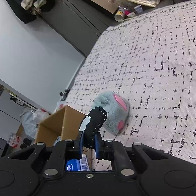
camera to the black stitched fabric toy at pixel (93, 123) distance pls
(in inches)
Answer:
5 inches
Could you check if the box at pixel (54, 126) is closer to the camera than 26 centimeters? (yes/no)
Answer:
no
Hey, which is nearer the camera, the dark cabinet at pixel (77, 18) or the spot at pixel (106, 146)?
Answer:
the spot at pixel (106, 146)
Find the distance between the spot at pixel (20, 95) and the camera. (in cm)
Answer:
121 centimeters
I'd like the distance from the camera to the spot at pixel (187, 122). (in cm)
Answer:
18 centimeters
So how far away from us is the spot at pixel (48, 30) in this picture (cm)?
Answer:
136 centimeters
